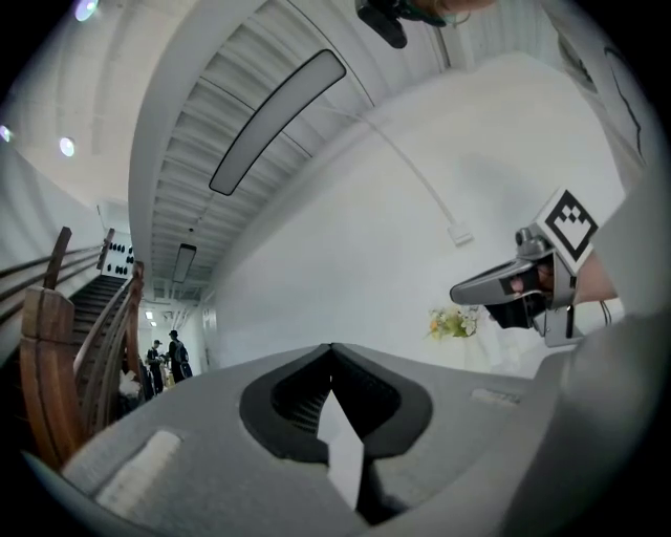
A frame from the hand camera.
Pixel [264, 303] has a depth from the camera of 136 cm.
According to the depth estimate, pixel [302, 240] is 119 cm from the camera.
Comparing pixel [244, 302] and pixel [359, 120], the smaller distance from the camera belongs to pixel [359, 120].
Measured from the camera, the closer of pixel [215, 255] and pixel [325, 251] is pixel [325, 251].
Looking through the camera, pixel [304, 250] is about 116 cm away.
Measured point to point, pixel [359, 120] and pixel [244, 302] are 210 cm apart.
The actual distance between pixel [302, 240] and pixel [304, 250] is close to 9 cm.
